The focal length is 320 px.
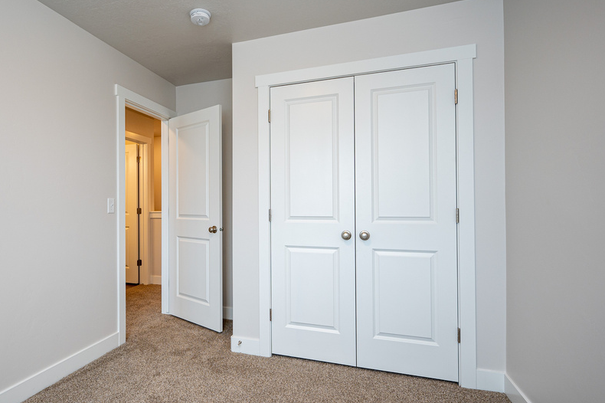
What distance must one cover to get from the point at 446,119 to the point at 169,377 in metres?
2.45

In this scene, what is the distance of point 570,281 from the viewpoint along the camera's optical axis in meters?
1.45

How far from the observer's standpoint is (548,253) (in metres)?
1.62

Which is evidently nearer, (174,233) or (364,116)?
(364,116)

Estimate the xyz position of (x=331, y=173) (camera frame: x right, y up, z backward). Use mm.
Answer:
(199, 200, -2346)

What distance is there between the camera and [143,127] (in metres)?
4.54

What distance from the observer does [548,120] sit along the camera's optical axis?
5.31ft

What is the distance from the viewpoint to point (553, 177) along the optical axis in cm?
158

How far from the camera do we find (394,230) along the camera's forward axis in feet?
7.32

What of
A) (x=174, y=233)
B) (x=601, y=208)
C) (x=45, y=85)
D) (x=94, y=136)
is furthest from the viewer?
(x=174, y=233)

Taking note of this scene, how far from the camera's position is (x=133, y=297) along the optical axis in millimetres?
3860

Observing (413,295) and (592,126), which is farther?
(413,295)

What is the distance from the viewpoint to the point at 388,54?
7.42ft

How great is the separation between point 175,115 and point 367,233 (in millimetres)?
2519

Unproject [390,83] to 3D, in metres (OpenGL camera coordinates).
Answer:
(0.58, 0.79, -2.24)

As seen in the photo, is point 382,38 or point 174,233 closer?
point 382,38

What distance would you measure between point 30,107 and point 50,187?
1.66 feet

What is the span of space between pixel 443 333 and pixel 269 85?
2.09 meters

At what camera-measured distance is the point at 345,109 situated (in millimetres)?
2315

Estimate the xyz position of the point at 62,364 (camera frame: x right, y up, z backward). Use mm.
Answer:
(-1601, -1082, -2029)

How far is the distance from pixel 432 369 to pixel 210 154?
2.37 metres

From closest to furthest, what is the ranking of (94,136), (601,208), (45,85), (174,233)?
1. (601,208)
2. (45,85)
3. (94,136)
4. (174,233)

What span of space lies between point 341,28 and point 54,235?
2.44 meters
